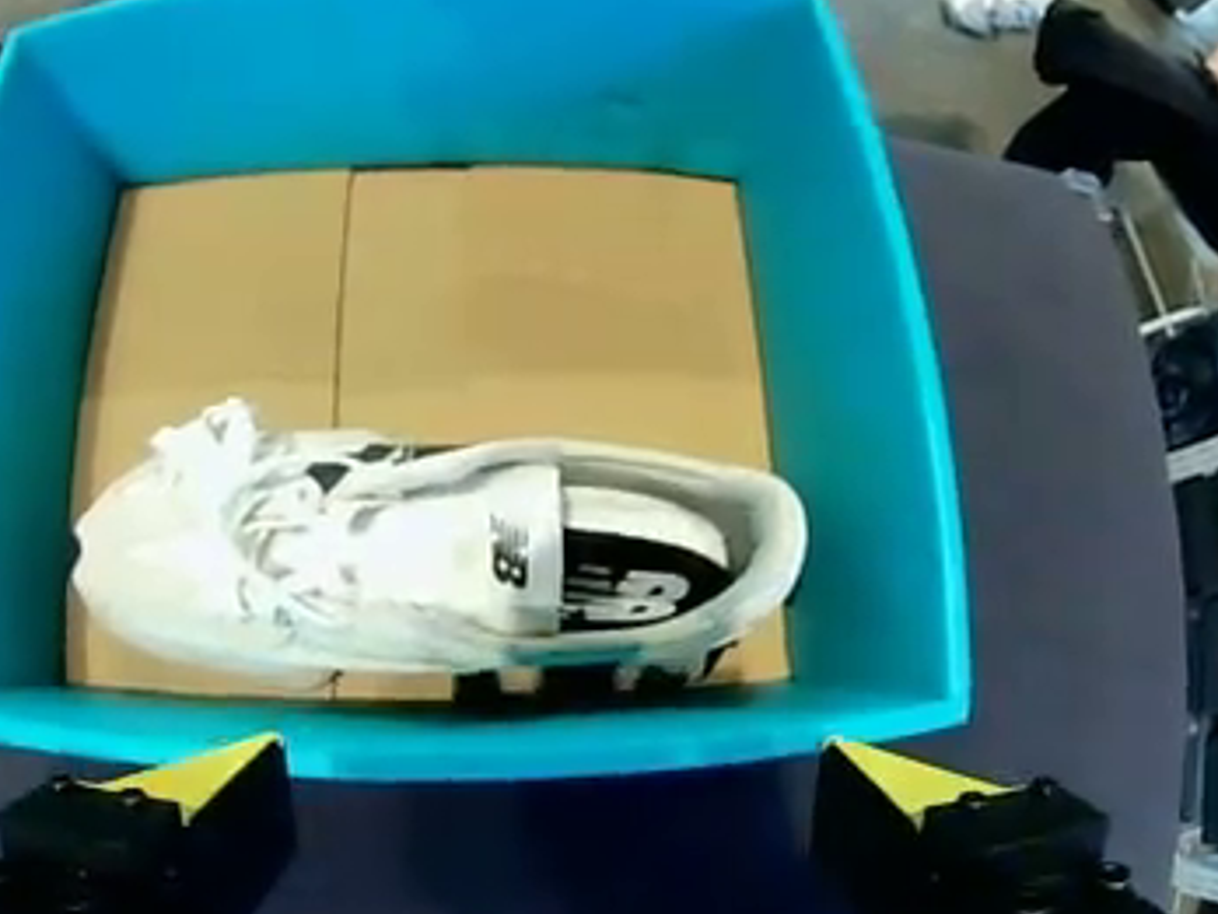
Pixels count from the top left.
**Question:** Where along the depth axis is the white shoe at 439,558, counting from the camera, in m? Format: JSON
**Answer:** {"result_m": 0.226}

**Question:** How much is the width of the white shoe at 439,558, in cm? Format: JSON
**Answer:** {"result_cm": 7.4}

